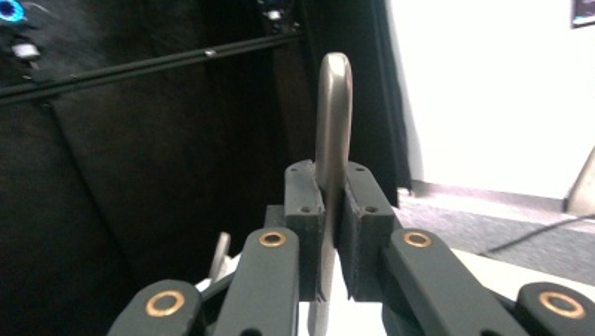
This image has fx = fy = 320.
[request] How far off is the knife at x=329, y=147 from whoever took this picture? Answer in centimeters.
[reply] 8.7 cm
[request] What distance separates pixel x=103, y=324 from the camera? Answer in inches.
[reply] 44.8 in
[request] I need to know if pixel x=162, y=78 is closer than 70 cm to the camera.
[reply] nope
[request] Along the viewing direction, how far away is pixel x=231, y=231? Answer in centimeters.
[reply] 145.7 cm
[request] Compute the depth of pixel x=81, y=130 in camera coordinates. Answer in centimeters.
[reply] 102.3 cm
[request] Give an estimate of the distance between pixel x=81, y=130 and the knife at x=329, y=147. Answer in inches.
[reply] 46.3 in
